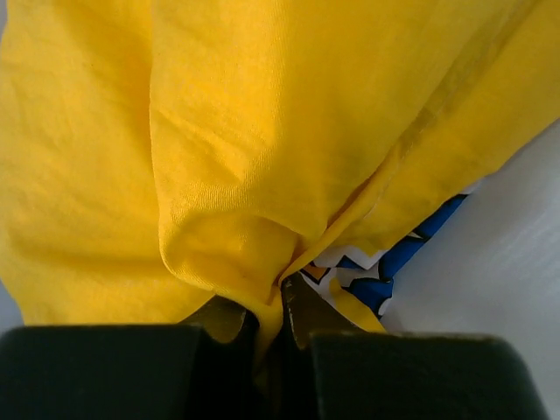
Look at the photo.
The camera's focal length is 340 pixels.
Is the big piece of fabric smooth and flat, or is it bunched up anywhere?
It is bunched up and creased near the bottom of the view.

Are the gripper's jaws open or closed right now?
Closed on some fabric

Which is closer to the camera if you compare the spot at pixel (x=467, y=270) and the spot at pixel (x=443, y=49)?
spot at pixel (x=443, y=49)

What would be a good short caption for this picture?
Yellow cloth at a black gripper

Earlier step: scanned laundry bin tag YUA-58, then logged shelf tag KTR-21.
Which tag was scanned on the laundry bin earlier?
YUA-58

